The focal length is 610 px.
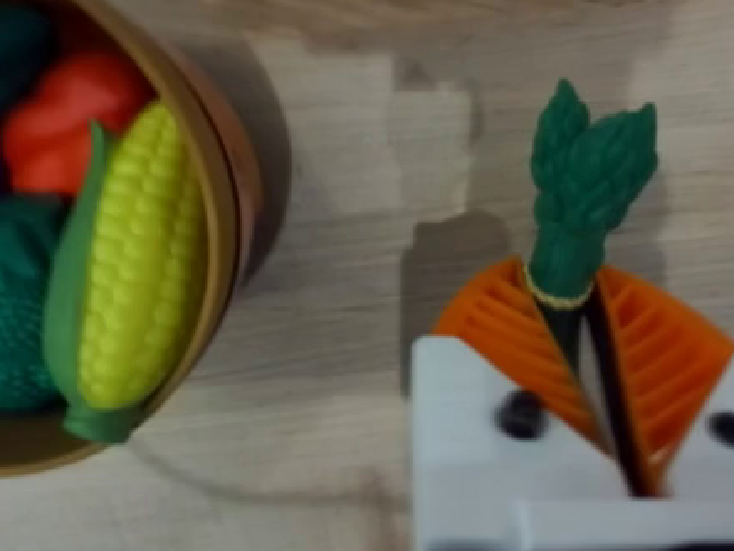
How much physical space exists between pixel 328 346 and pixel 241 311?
0.118ft

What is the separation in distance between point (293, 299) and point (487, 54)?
0.115 m

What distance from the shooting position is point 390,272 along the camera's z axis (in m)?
0.230

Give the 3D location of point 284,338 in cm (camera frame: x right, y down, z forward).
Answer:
(-3.1, 2.4, 23.8)

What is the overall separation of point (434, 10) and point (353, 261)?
0.309 ft

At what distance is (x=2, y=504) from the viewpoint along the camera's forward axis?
261 mm

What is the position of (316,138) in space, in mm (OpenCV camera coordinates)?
(-18, -50, 226)

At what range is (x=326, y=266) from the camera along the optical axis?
0.232m

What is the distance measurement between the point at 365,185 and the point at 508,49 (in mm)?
71

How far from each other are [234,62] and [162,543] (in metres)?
0.195

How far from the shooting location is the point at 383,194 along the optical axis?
0.226 metres

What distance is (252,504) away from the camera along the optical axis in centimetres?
25.3

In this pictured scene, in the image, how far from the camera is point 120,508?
0.257 m

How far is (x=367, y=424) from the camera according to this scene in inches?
9.51

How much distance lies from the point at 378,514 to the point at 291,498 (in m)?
0.036

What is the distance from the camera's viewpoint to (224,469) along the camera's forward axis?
0.822 feet

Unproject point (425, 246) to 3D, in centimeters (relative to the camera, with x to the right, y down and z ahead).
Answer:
(2.2, -1.1, 22.8)

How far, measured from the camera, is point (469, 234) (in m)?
0.228
